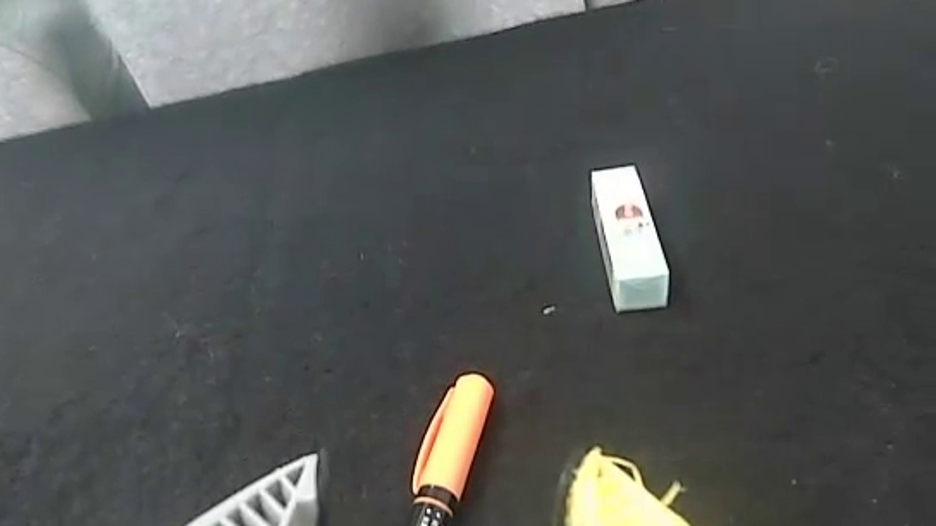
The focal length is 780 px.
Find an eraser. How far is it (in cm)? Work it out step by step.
Location: (635, 262)
Edge pixels: (601, 245), (656, 232)
Span in the image = √((656 - 601)² + (245 - 232)²) = 57 px
True span ≈ 1.8 cm
Distance from the camera = focal length · true span / span in the image = 780 · 1.8 / 57 = 24.6 cm
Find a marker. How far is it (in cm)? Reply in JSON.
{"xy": [451, 437], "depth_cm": 23.0}
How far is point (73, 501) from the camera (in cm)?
26.5
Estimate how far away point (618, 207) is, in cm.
27.7
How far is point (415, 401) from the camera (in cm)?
25.4
